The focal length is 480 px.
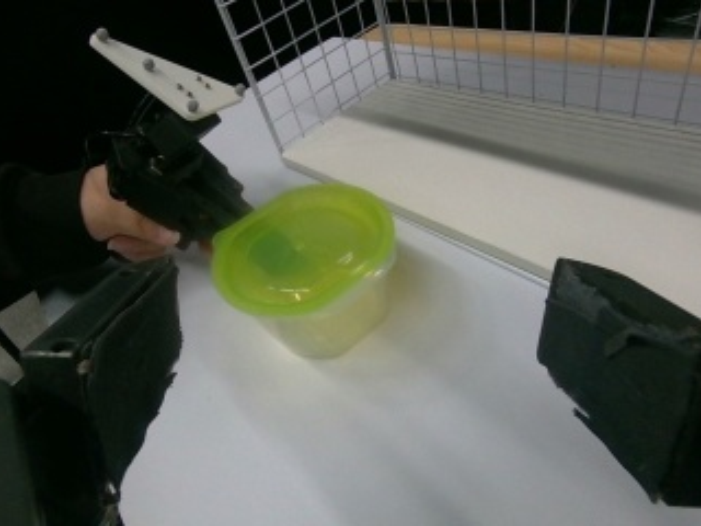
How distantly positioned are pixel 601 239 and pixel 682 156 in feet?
0.289

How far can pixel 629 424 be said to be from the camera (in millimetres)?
76

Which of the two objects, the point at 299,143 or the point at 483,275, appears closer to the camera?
the point at 483,275

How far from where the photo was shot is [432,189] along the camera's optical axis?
34.8cm

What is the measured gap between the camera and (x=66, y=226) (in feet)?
1.126

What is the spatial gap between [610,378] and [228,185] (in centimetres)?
29.9

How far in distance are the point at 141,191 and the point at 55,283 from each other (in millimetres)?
188

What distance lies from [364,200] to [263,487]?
0.543 ft

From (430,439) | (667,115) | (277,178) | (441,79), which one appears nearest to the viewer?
(430,439)

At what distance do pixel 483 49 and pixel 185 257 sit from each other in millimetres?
386

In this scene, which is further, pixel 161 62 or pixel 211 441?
pixel 161 62

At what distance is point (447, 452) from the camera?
8.85 inches

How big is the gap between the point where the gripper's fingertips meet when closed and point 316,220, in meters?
0.187

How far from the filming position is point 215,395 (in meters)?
0.280

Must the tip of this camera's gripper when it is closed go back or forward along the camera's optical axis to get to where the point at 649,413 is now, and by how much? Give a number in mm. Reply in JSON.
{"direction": "back", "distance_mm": 41}

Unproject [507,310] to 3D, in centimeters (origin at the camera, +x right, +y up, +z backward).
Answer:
(8.7, -2.6, -27.5)

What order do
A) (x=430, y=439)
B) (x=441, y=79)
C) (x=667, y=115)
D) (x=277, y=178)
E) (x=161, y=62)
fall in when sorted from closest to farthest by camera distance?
(x=430, y=439) → (x=161, y=62) → (x=667, y=115) → (x=277, y=178) → (x=441, y=79)

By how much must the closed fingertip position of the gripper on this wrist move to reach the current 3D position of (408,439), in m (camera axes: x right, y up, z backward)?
(0.028, -0.079, -0.121)

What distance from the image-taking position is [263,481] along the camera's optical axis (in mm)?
235

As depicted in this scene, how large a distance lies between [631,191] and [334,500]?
0.244 metres

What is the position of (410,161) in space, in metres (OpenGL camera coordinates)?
(0.047, 0.081, -0.381)

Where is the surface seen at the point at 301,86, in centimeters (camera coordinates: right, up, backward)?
(-6.3, 22.1, -59.2)

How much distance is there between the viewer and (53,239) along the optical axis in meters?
0.347

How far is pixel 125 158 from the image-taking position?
292mm

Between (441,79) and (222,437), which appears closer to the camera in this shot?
(222,437)

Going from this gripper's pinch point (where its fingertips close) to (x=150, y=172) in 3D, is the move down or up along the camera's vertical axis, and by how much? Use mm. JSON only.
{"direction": "up", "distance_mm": 65}

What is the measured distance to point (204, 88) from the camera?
30.0cm
